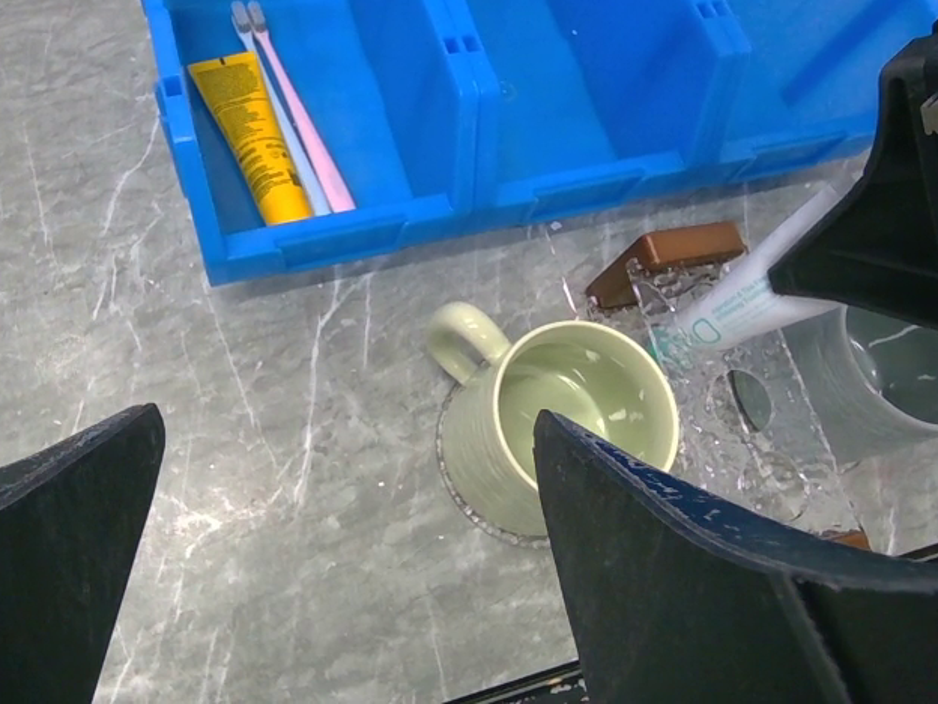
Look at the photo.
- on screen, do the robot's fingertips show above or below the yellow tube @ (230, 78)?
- Below
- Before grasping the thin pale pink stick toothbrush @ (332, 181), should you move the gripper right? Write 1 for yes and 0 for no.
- 0
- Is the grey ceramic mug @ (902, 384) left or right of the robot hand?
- Right
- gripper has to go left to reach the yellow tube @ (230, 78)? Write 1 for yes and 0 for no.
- 1
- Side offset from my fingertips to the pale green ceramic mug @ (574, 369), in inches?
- Right 4.7 inches
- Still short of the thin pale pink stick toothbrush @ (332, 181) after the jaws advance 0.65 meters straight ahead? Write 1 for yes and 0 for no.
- 0
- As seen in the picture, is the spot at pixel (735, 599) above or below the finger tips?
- Below
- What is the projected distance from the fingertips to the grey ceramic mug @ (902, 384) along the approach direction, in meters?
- 0.153 meters
